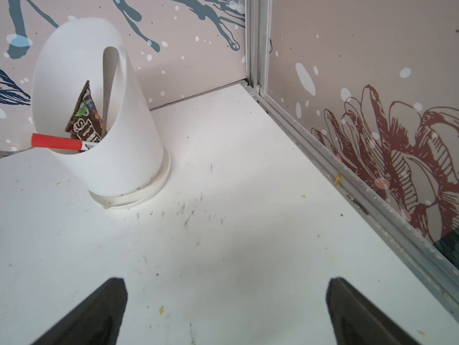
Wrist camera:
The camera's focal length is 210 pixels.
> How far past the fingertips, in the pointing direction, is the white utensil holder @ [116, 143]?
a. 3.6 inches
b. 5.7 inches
b.
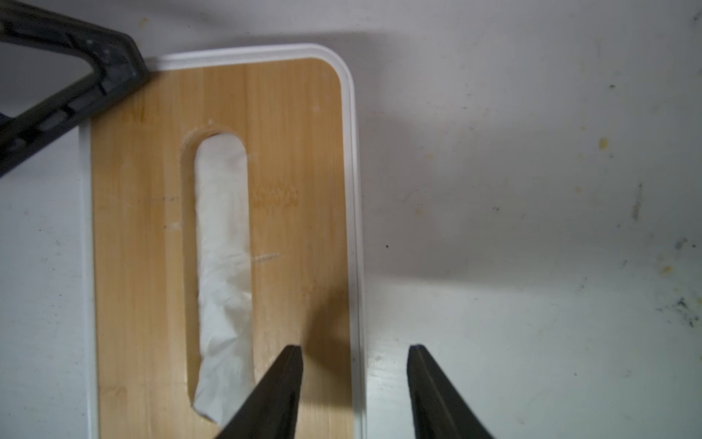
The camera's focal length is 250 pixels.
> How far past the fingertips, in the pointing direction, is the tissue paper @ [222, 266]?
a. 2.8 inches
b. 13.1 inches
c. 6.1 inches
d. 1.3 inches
d.
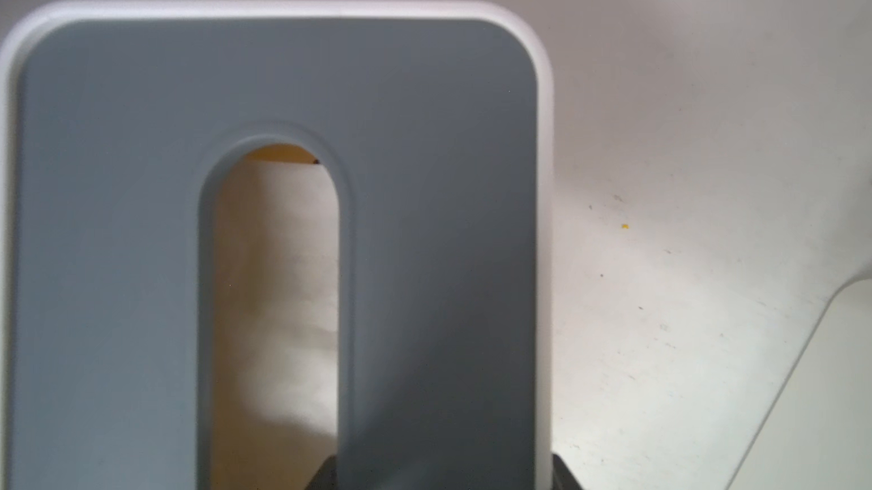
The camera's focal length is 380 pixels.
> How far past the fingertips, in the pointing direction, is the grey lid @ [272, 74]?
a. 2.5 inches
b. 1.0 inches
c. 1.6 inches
b.
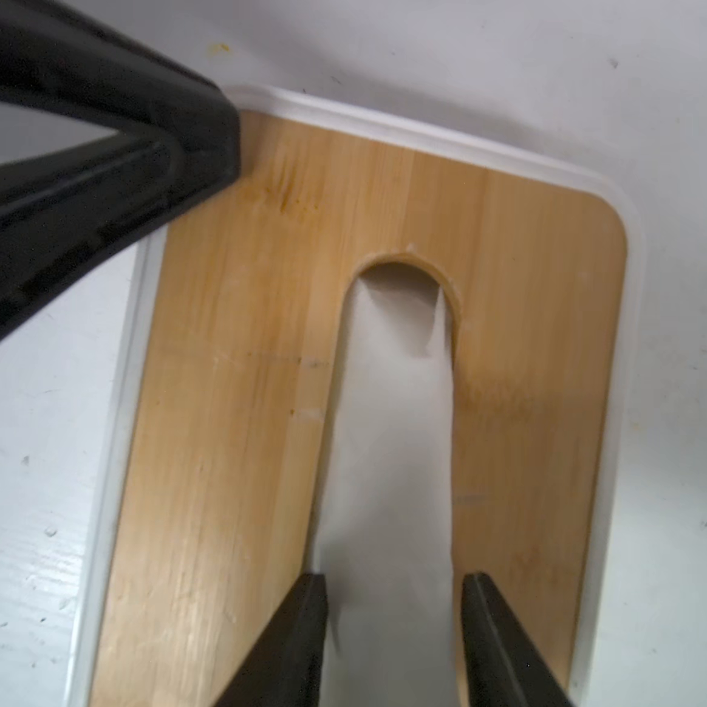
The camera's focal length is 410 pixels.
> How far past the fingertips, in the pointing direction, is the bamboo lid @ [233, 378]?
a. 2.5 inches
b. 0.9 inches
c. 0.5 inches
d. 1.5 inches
b.
